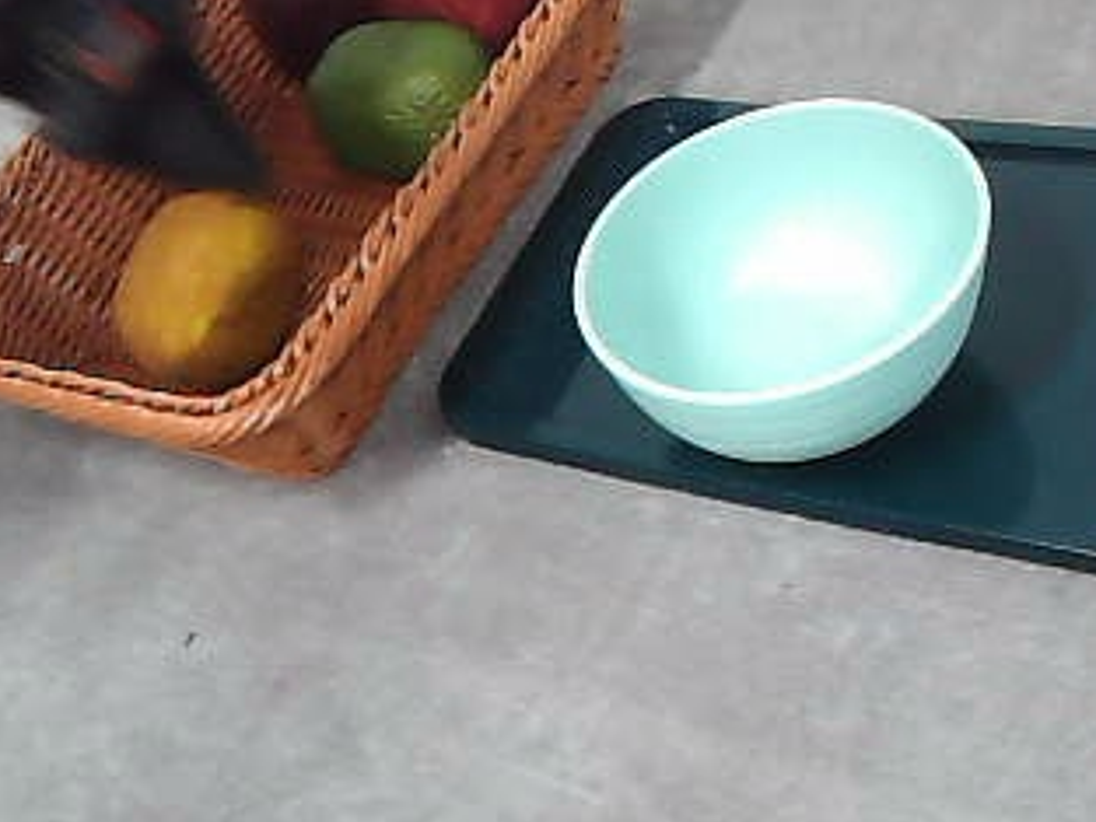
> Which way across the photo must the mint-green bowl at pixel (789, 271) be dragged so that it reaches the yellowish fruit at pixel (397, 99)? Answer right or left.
left
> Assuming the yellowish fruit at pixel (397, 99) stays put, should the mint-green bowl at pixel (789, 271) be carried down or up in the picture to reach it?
up
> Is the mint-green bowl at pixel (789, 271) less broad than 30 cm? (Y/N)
Y
